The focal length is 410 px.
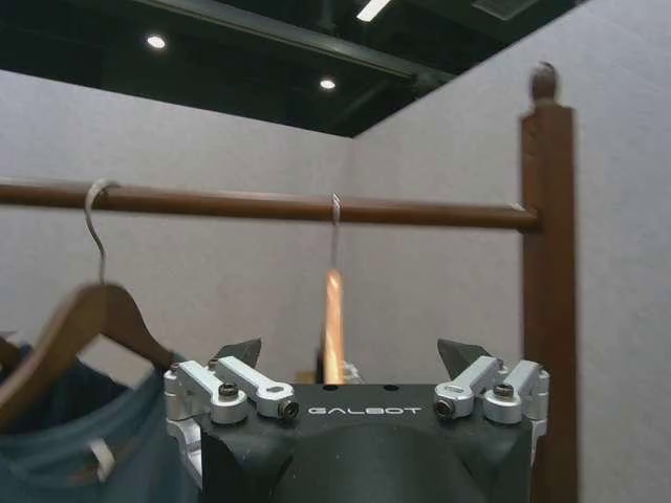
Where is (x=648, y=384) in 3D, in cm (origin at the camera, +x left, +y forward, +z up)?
(-77.9, 100.4, -32.1)

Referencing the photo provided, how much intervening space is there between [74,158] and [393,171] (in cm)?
152.3

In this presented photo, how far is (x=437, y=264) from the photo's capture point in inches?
66.12

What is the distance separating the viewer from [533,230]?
391 mm

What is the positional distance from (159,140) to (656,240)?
6.922 feet

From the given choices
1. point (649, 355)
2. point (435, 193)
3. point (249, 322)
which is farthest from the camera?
point (249, 322)

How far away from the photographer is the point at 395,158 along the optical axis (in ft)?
6.480

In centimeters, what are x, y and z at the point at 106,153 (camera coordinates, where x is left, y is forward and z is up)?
(110.5, 200.7, 49.4)

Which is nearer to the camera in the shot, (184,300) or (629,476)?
(629,476)

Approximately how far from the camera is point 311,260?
8.292ft

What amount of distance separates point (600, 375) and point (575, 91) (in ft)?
2.693

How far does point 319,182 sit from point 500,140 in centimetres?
131.2

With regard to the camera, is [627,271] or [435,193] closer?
[627,271]

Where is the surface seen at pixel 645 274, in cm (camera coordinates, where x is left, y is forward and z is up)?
(-78.8, 102.4, -5.1)

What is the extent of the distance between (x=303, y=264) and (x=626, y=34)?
1820mm

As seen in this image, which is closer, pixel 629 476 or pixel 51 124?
pixel 629 476

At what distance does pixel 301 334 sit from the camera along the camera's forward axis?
2.480 m

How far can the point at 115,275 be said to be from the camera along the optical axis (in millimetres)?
2007

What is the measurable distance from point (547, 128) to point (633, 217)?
0.889 meters

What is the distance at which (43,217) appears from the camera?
1.850 meters

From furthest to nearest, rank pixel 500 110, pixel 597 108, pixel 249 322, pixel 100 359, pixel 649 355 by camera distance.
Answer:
pixel 249 322 → pixel 100 359 → pixel 500 110 → pixel 597 108 → pixel 649 355

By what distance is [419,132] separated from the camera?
1.831 metres

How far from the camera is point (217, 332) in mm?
2255
